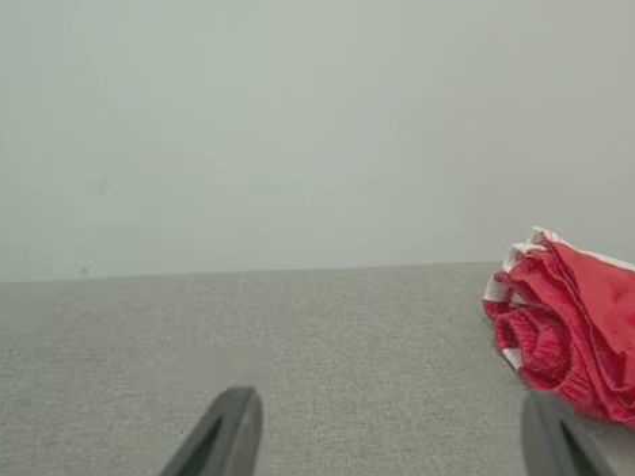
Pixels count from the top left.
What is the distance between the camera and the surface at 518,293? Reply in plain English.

From the lens, the surface at 518,293 is about 14 inches away.

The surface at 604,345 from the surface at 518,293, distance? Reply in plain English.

The direct distance between the surface at 604,345 and the surface at 518,293 works out to 3 inches.

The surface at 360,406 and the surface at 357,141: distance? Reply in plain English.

The Euclidean distance from the surface at 360,406 to the surface at 357,141 measures 18 inches.

